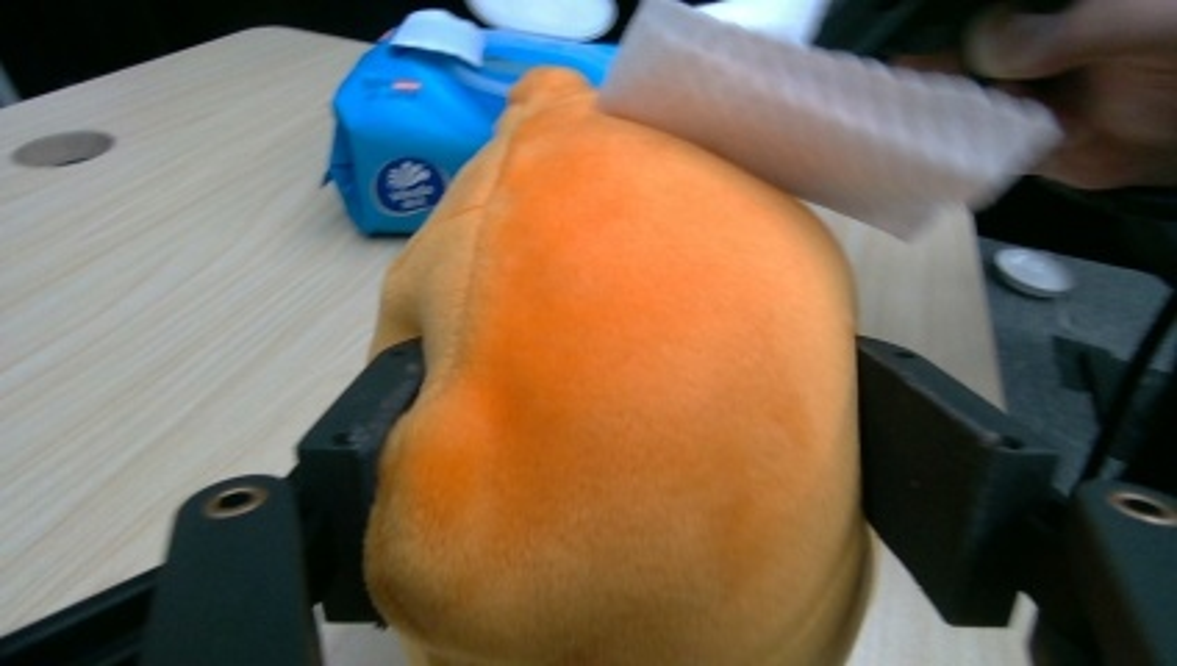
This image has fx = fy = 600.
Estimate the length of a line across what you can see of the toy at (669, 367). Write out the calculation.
Actual size ≈ 5.8 cm
Endpoints: (426, 367), (853, 367)
Apparent size = 853 - 426 = 427 px
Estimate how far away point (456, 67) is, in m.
0.283
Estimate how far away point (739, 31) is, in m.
0.092
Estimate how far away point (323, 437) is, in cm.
6.9
